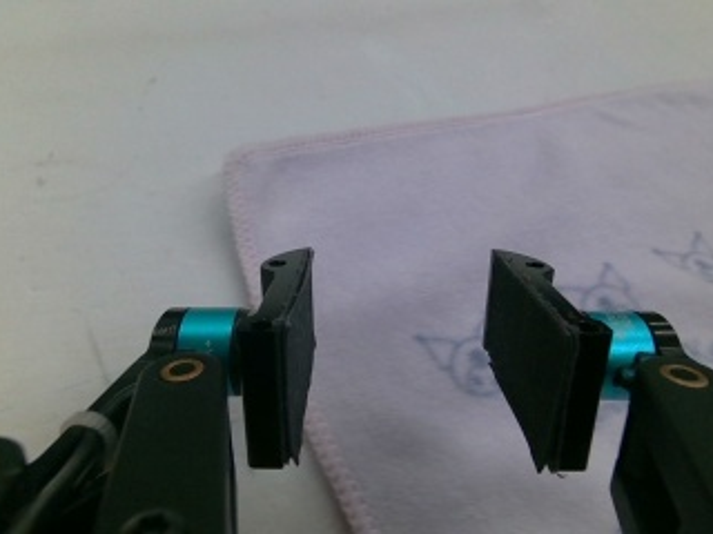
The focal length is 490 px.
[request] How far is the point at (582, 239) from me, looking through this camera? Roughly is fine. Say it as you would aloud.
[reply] eighteen centimetres
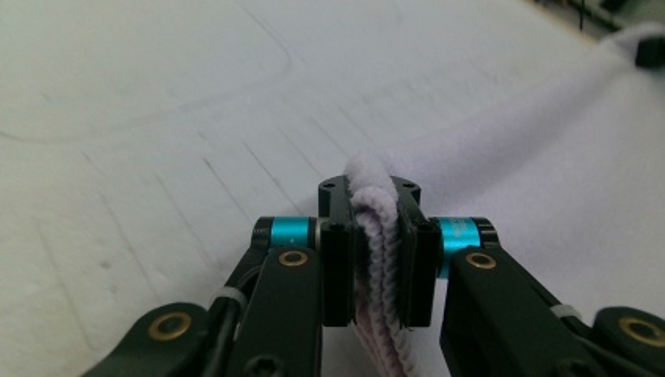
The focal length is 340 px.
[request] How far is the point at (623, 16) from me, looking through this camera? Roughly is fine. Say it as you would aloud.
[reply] two hundred fifty-five centimetres
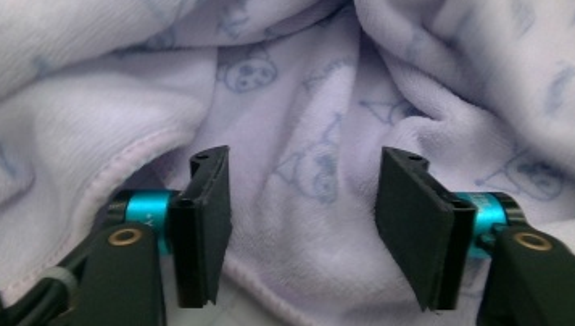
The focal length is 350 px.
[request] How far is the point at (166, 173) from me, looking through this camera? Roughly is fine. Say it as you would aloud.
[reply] thirteen centimetres
